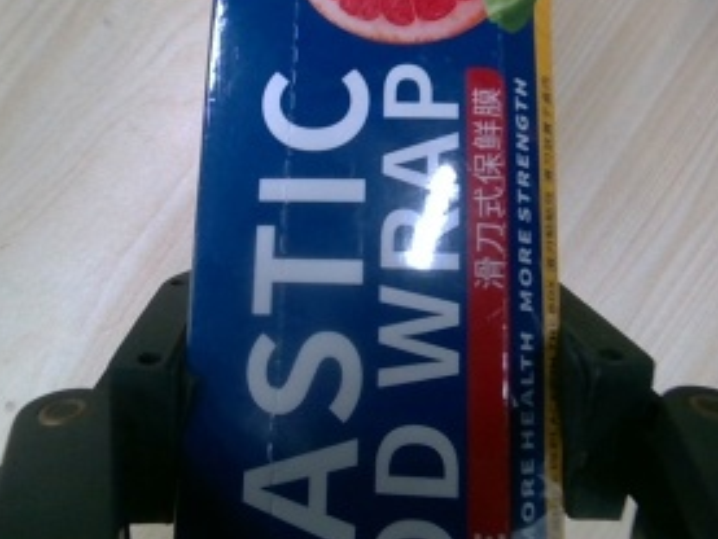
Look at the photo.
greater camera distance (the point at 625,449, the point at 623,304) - the point at 623,304
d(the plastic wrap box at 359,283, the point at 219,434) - 1 inch
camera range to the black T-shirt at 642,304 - not in this picture
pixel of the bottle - no bottle visible
